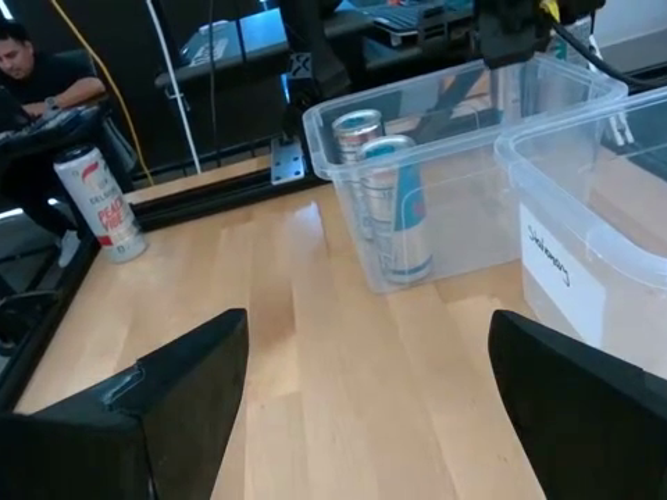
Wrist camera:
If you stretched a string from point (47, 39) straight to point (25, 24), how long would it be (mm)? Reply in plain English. distance from point (47, 39) to point (25, 24) is roughly 119 mm
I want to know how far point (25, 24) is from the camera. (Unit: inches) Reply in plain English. The distance between the lens and point (25, 24) is 89.9 in.
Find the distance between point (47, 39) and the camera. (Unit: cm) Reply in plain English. The distance between the lens and point (47, 39) is 233.0 cm.
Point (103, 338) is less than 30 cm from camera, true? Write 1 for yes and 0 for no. 0
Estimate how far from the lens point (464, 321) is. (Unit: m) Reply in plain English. Point (464, 321) sits 0.397 m from the camera.
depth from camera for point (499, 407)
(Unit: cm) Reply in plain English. Point (499, 407) lies at roughly 32.4 cm from the camera.
